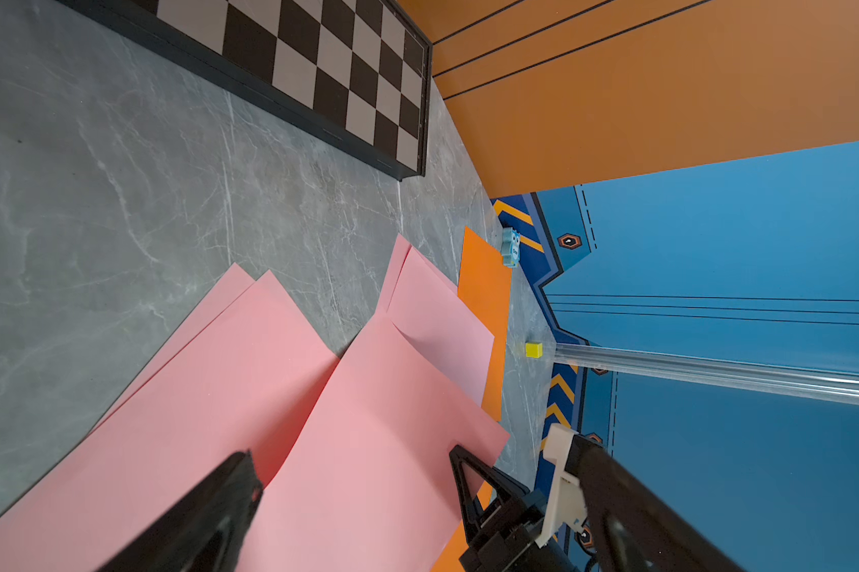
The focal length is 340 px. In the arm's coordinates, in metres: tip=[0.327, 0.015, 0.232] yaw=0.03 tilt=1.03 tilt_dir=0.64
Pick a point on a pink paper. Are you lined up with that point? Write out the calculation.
Pink paper: pixel (232, 396)
Going straight down, the gripper lands at: (150, 368)
Offset right in the picture: about 0.053 m
Offset up in the picture: about -0.030 m
Picture right, in the arm's axes = (cos(yaw), sin(yaw)) = (cos(0.03), sin(0.03)) = (1.000, 0.030)
Picture up, in the arm's axes = (-sin(yaw), cos(yaw)) = (-0.030, 1.000)
Move = offset right * picture right + offset up * picture up = 0.053 * (1.000, 0.030) + (-0.030) * (-0.030, 1.000) = (0.054, -0.028) m
New position = tip + move = (0.327, 0.015) + (0.054, -0.028) = (0.381, -0.013) m
Length of the move = sqrt(0.054^2 + (-0.028)^2) = 0.061 m
Lined up (within 0.02 m)? 0.061 >= 0.02, so no
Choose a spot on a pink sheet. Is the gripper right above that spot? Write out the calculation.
Pink sheet: pixel (236, 282)
Going straight down, the gripper lands at: (150, 368)
Offset right in the picture: about 0.053 m
Offset up in the picture: about 0.053 m
Picture right, in the arm's axes = (cos(yaw), sin(yaw)) = (cos(0.03), sin(0.03)) = (1.000, 0.030)
Picture up, in the arm's axes = (-sin(yaw), cos(yaw)) = (-0.030, 1.000)
Move = offset right * picture right + offset up * picture up = 0.053 * (1.000, 0.030) + 0.053 * (-0.030, 1.000) = (0.051, 0.055) m
New position = tip + move = (0.327, 0.015) + (0.051, 0.055) = (0.378, 0.070) m
Length of the move = sqrt(0.051^2 + 0.055^2) = 0.075 m
Lined up (within 0.02 m)? 0.075 >= 0.02, so no
